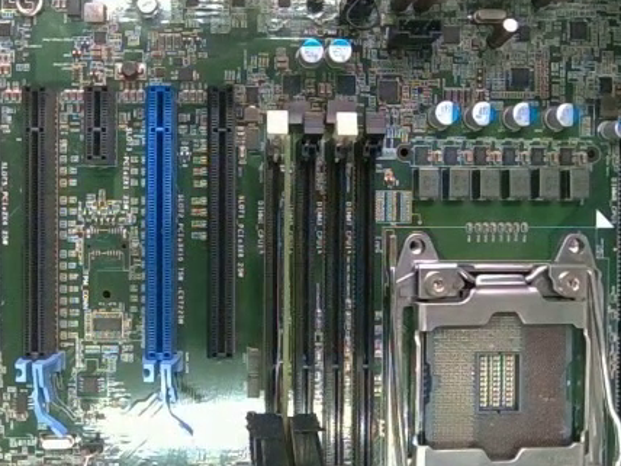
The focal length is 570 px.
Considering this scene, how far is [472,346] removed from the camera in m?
0.204

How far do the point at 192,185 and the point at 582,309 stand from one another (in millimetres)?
141

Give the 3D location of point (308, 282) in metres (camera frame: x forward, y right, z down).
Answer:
(0.199, -0.001, 0.017)

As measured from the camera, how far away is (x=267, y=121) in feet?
0.587

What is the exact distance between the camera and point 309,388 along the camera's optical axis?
0.200m

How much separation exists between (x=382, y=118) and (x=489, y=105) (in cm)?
4.2

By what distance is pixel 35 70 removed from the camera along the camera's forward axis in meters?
0.188

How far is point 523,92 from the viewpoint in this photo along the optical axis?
207mm

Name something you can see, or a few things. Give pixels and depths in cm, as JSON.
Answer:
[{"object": "empty processor socket", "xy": [499, 373], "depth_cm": 20.6}]

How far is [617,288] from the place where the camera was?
0.213 metres

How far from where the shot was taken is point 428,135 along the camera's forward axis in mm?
203

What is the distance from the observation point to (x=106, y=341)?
19.3 cm

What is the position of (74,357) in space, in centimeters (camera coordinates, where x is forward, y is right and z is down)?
(19.2, -8.2, 4.3)

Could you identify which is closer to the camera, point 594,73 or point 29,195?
point 29,195

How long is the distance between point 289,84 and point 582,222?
11.4 cm

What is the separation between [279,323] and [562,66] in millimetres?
135
